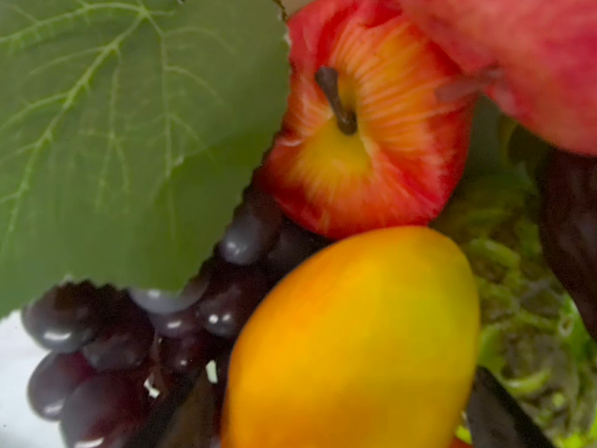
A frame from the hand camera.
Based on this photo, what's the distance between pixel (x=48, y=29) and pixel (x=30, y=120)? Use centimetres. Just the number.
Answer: 1.8
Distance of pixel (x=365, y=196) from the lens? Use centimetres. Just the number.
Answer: 9.5
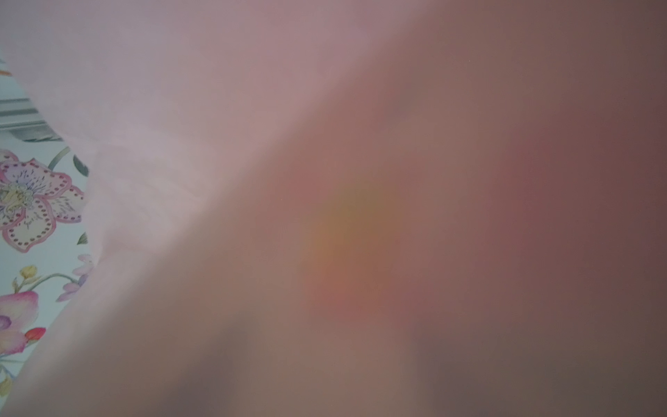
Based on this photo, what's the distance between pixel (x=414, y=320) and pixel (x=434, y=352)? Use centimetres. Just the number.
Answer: 1.9
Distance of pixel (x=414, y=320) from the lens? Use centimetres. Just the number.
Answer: 6.6
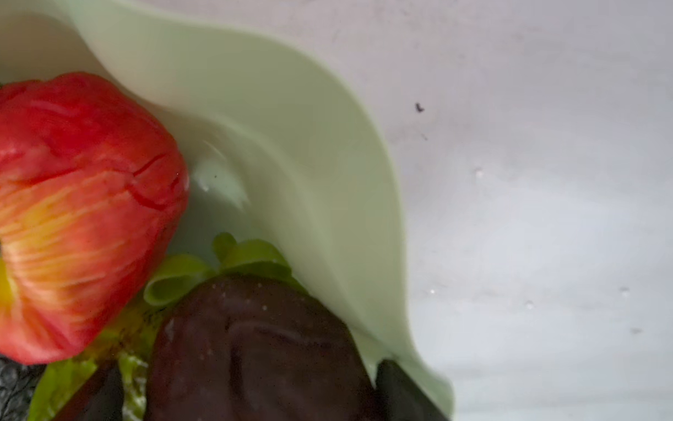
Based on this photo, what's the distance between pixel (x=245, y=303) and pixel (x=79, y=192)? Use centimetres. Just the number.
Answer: 4.6
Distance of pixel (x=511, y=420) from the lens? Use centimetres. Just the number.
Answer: 19.4
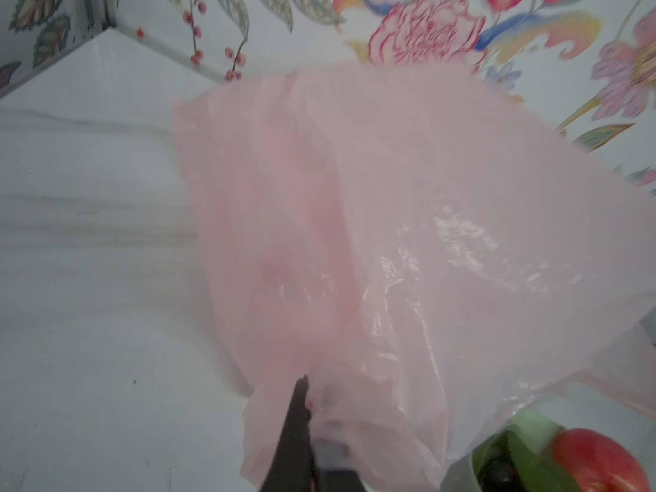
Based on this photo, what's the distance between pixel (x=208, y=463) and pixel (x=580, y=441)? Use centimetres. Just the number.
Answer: 32.7
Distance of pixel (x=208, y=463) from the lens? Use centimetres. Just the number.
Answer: 20.3
